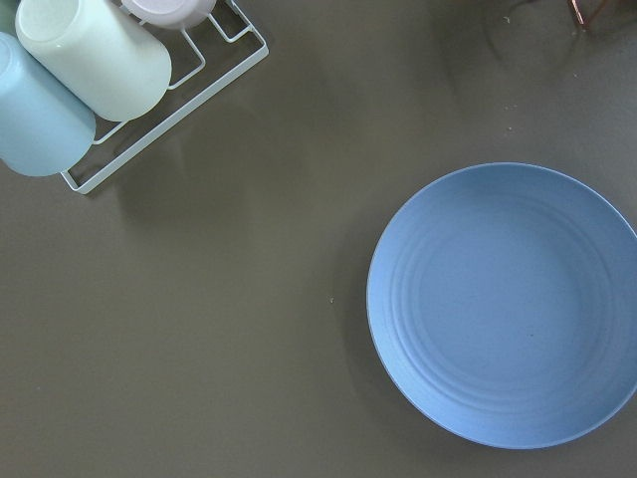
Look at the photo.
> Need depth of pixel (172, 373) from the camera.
~409 millimetres.
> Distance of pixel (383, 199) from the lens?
~416 millimetres.
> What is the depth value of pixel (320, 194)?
~422 millimetres.
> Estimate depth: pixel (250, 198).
~427 millimetres.
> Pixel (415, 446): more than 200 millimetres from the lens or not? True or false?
True.
